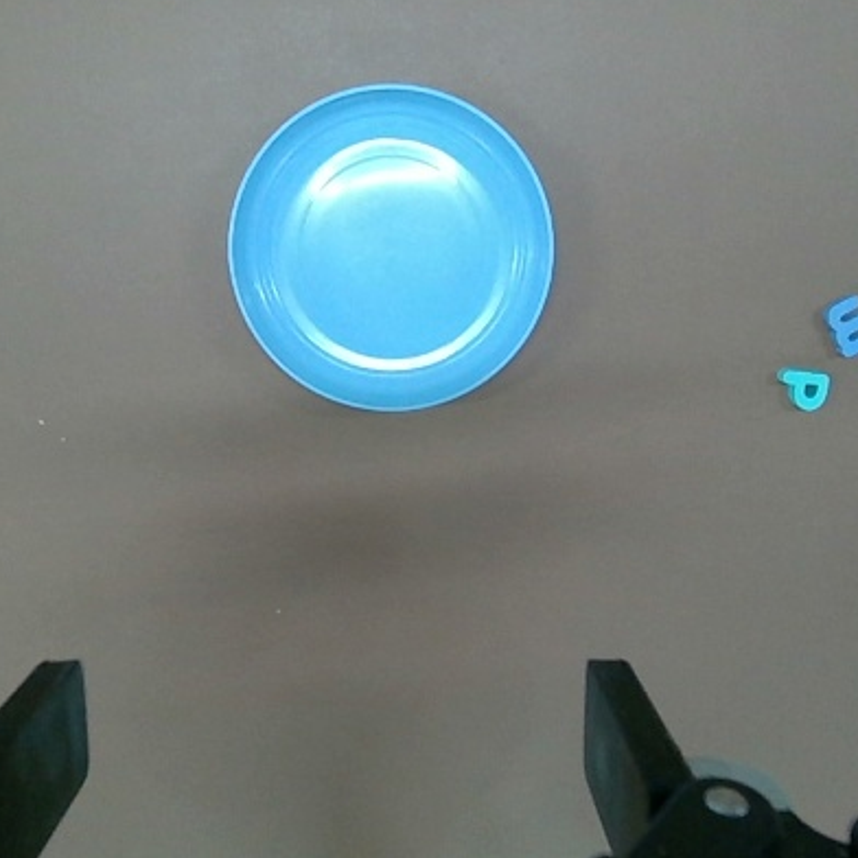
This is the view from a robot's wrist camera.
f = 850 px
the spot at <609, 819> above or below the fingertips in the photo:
below
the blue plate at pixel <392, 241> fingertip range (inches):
15.5
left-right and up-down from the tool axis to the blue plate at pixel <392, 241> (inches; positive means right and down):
(0.4, -4.1)
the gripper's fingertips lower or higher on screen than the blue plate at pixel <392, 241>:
lower
